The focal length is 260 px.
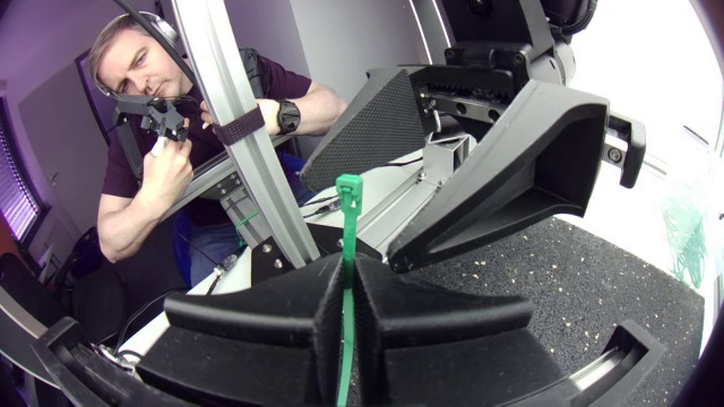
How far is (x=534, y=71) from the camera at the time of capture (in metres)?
0.095

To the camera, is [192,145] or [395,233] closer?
[395,233]

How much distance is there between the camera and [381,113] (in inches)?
5.01

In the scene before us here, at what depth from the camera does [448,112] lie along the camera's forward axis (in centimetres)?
12.8

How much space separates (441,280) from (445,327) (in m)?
0.284

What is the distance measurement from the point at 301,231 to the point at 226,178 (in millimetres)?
424

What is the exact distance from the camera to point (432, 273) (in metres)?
0.303

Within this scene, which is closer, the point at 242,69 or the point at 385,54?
the point at 242,69

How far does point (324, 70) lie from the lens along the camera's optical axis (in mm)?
1304

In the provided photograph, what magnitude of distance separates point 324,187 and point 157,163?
1.263 ft

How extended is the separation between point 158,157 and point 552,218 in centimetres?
64.7

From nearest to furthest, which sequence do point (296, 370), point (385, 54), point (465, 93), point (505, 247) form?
point (296, 370), point (465, 93), point (505, 247), point (385, 54)

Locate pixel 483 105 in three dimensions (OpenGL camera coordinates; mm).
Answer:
(62, 40, -105)

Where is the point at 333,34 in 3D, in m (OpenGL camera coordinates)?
(-0.100, 0.867, -1.237)

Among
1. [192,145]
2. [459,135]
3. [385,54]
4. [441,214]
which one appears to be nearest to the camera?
[441,214]

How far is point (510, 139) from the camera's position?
5.9 cm

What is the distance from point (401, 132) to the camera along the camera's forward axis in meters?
0.139

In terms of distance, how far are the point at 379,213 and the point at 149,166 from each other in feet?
1.298

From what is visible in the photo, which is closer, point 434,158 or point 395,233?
point 395,233

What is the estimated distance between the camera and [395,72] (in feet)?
0.417

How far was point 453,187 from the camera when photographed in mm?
70

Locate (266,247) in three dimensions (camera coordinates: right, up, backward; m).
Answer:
(-0.122, -0.081, -0.351)

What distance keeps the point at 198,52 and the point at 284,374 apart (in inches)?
6.66
